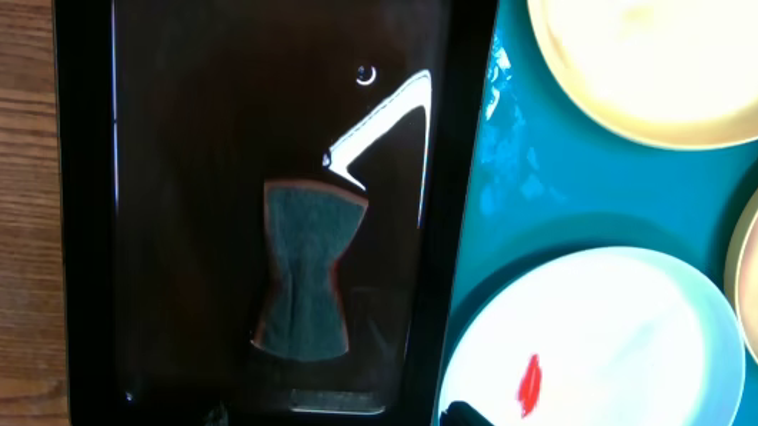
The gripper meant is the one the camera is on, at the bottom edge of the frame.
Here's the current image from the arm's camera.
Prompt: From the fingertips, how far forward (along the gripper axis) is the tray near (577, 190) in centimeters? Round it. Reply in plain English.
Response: Still 18 cm.

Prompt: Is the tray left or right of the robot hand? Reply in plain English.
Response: Confirmed: right.

